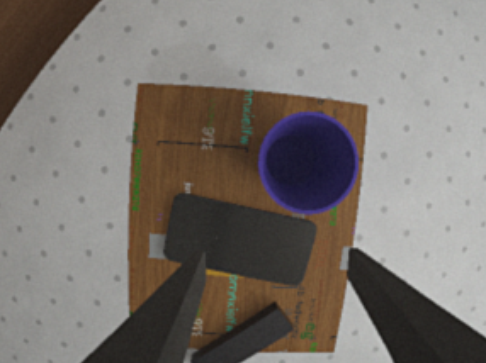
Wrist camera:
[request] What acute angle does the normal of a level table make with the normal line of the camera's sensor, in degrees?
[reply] 5 degrees.
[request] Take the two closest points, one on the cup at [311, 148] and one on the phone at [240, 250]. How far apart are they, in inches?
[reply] 1 inch.
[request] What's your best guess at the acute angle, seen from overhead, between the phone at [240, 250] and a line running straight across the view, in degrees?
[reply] 13 degrees.
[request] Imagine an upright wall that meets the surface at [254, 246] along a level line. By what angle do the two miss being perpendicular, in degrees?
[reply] 0 degrees.
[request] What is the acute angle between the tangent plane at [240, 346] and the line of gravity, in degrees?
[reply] 89 degrees.
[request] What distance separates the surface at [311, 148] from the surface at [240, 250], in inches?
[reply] 5 inches.
